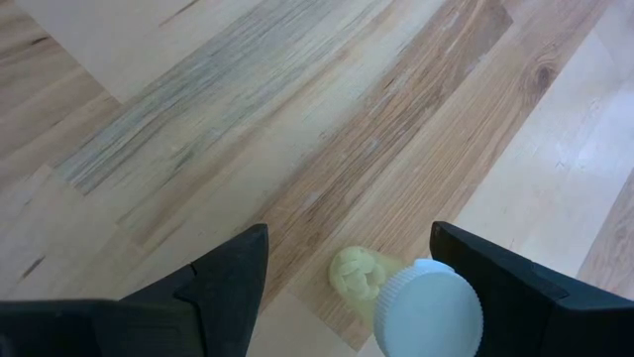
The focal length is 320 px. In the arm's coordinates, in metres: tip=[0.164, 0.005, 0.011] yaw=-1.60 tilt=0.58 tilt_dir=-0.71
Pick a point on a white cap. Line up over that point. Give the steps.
White cap: at (428, 313)
Going straight down, the gripper lands at: (323, 233)
Error right in the image: about -0.002 m
Error up in the image: about -0.014 m
Image right, in the arm's axes = (cos(yaw), sin(yaw)) = (cos(-1.60), sin(-1.60)) = (-0.029, -1.000)
Image up, in the arm's axes = (-sin(yaw), cos(yaw)) = (1.000, -0.029)
Move = error right * image right + error up * image up = -0.002 * (-0.029, -1.000) + (-0.014) * (1.000, -0.029) = (-0.014, 0.002) m
Goal = tip + move = (0.164, 0.005) + (-0.014, 0.002) = (0.150, 0.007) m
Length of the move = sqrt((-0.014)^2 + 0.002^2) = 0.014 m
Lined up before the move (within 0.02 m)? 0.014 < 0.02, so yes
